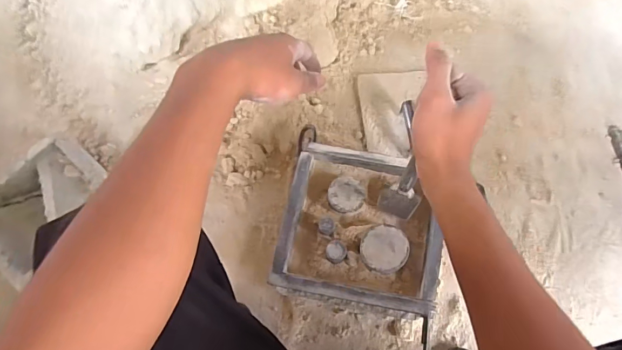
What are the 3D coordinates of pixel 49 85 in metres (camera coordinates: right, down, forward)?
(-0.513, -0.175, 0.856)

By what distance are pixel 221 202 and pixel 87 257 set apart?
519 mm

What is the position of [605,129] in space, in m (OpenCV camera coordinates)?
(0.603, -0.093, 0.778)

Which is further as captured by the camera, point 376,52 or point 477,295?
point 376,52

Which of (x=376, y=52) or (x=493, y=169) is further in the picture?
(x=376, y=52)

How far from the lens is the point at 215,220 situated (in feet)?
2.46

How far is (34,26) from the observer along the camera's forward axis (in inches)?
35.85

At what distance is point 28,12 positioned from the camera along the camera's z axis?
0.93 m

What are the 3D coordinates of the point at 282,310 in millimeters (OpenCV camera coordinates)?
(-48, 233, 685)

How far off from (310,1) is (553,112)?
1.771ft

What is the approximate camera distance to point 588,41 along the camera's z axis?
85.4 centimetres

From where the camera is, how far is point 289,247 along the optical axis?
61.7cm

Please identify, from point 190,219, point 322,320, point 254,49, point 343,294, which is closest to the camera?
point 190,219

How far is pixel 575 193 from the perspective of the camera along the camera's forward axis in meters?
0.73

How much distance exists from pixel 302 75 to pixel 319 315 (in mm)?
449

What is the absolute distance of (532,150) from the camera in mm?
768

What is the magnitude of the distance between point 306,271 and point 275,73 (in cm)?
35.4

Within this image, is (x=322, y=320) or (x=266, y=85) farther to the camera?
(x=322, y=320)

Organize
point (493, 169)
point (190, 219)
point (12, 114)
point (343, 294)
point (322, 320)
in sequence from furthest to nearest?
point (12, 114)
point (493, 169)
point (322, 320)
point (343, 294)
point (190, 219)

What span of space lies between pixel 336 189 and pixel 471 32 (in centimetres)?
51.4

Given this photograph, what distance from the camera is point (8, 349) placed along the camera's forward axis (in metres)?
0.22

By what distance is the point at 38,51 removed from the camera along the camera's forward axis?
899 mm

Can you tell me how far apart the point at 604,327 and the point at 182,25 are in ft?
3.07
